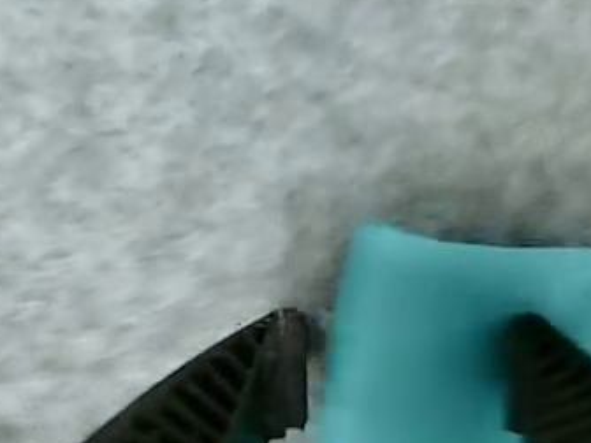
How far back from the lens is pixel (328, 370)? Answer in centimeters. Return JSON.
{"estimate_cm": 13}
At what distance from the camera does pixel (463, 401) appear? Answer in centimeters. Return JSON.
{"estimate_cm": 13}
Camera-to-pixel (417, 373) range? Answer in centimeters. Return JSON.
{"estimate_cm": 13}
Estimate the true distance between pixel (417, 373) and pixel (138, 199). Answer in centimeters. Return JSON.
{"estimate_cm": 5}
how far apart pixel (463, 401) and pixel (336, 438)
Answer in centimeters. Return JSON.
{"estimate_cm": 2}
